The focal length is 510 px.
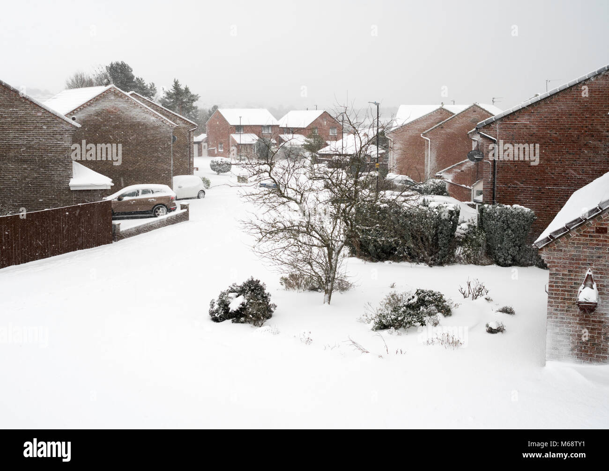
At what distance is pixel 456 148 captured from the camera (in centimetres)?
4084

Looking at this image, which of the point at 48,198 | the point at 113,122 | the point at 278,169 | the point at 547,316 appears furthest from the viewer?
the point at 113,122

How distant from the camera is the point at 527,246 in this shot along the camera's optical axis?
53.7 ft

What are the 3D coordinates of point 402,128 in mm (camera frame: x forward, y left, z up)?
(45219, -8648, 9519)

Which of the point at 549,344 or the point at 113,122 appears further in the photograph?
the point at 113,122

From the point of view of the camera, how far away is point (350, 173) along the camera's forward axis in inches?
514

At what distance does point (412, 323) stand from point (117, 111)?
2590 centimetres

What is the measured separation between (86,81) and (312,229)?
74.3 m

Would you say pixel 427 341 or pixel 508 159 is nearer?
pixel 427 341

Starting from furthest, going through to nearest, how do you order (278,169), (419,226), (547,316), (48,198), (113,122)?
(113,122) > (48,198) > (419,226) > (278,169) > (547,316)

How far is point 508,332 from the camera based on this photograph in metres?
10.7

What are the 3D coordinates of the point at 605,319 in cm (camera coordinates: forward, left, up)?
(855, -503, -141)

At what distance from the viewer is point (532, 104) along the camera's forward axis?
17922mm

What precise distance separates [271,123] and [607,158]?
60425 mm

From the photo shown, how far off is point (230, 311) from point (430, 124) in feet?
123

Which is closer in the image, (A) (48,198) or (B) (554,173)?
(B) (554,173)

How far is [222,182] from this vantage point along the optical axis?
52.0 meters

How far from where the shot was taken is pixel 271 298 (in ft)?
44.4

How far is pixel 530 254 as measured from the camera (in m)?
16.5

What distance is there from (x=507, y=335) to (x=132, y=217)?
66.2 feet

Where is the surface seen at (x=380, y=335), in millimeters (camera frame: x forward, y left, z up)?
(10664, -1590, -2098)

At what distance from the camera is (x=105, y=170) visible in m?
31.6
